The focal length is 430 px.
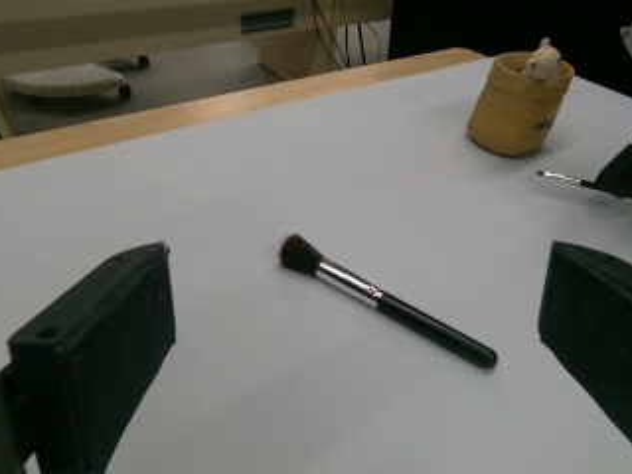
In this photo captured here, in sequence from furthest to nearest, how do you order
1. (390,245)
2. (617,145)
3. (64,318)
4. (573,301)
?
(617,145)
(390,245)
(573,301)
(64,318)

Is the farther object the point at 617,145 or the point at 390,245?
the point at 617,145

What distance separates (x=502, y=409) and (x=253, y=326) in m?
0.14

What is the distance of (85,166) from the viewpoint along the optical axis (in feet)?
1.22

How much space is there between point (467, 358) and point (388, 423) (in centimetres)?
6.3

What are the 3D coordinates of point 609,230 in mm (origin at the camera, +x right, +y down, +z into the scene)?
(236, -6, 345)

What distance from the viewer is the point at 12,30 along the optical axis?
1136mm

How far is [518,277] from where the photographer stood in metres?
0.30

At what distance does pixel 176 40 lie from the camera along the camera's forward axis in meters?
1.39

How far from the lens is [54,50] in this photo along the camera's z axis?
1.22m

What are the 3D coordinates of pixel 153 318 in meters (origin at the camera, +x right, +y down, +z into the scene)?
(-0.033, 0.017, 0.086)

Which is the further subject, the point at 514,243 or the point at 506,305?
the point at 514,243

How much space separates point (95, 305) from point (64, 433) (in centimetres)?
1.9

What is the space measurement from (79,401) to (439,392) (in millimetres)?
205

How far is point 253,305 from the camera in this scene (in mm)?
268

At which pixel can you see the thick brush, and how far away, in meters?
(382, 299), 0.265 meters

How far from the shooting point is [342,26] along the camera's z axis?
167.3 cm

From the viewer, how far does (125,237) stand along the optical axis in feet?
1.01
